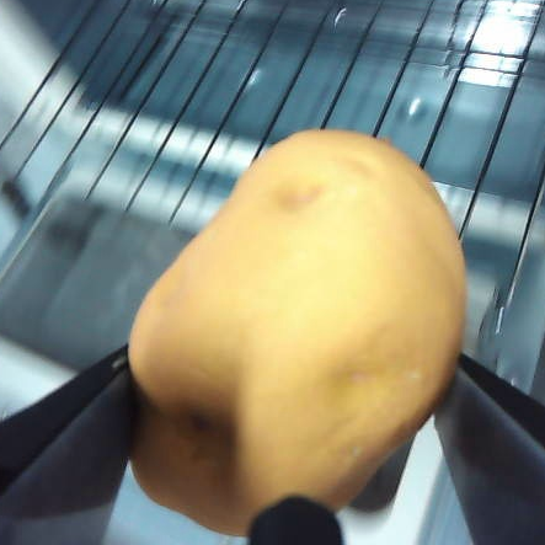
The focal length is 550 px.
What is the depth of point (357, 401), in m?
0.09
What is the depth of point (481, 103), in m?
0.29
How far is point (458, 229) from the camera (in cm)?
24.6
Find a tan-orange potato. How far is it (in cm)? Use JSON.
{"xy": [303, 325], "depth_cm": 8.8}
